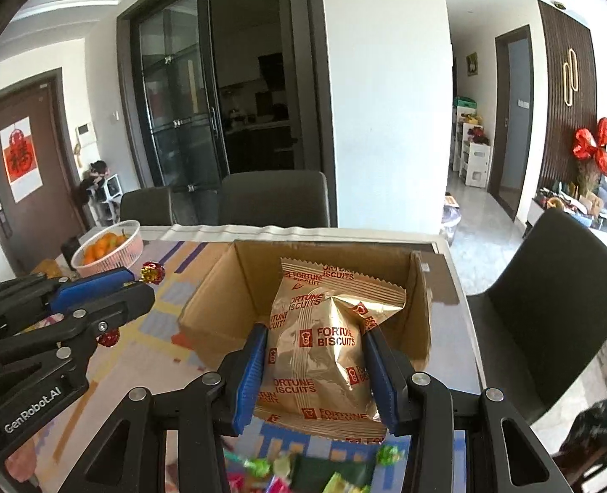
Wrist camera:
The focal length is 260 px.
Query: Is there a cardboard box in this image?
Result: yes
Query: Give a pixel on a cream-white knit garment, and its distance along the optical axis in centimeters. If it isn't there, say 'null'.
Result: null
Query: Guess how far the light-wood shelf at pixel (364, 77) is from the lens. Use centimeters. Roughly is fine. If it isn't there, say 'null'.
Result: null
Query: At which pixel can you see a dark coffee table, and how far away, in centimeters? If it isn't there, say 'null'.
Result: null
